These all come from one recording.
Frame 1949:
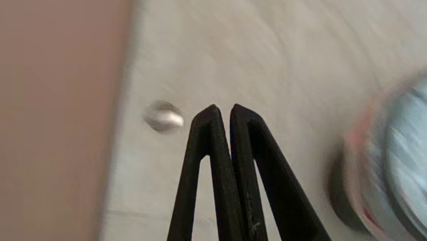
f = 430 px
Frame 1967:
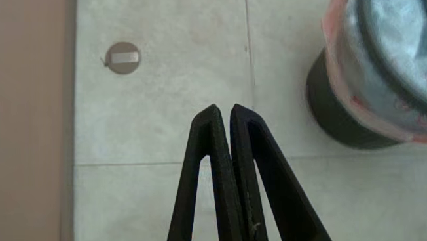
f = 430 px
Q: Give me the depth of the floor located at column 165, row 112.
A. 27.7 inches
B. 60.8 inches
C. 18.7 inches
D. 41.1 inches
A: A.
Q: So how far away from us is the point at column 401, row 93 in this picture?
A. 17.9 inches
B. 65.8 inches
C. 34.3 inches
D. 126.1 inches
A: A.
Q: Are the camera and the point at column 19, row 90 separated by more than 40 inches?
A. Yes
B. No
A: B.
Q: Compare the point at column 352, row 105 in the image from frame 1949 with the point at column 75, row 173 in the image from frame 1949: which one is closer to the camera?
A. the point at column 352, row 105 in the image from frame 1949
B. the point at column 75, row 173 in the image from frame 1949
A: B.
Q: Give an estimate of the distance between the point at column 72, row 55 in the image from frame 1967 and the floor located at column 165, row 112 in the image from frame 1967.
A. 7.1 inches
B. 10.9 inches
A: A.
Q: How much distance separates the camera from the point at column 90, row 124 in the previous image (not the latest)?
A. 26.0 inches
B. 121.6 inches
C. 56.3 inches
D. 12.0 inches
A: A.
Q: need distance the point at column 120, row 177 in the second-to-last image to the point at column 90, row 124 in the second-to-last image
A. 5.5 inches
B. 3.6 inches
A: A.
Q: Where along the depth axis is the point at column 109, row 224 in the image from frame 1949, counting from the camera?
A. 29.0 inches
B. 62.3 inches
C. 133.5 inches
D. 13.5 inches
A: A.
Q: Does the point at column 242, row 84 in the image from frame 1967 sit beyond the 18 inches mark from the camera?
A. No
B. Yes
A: B.
